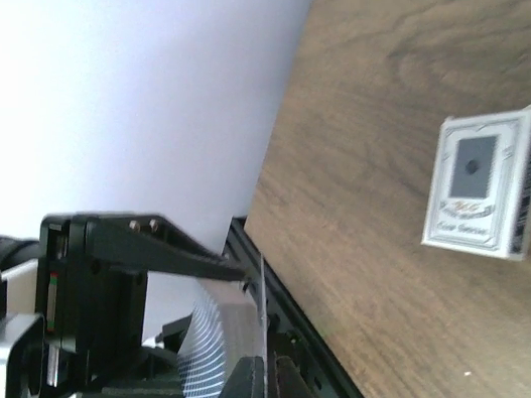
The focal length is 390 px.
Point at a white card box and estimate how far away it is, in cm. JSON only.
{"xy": [492, 155], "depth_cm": 24.4}
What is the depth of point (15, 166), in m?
0.539
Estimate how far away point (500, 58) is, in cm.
26.7
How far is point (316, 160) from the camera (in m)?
0.464
